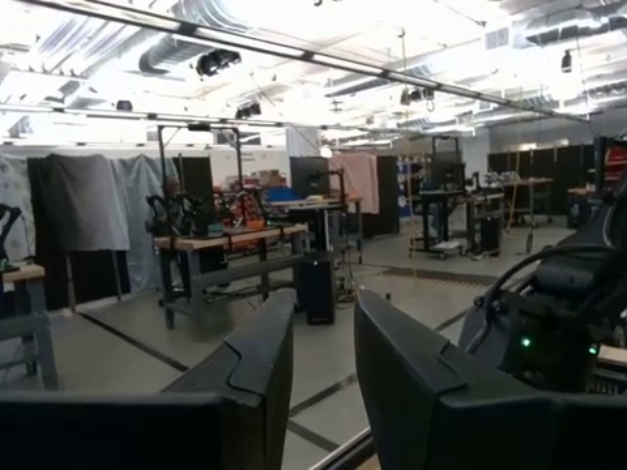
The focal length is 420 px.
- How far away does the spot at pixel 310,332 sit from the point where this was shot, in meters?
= 3.704
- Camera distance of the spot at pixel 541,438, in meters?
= 0.040
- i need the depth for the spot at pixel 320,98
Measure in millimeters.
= 5691
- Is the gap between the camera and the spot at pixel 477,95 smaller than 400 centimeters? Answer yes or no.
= no
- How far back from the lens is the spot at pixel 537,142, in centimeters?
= 545.0
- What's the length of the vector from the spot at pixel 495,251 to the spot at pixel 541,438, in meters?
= 6.119
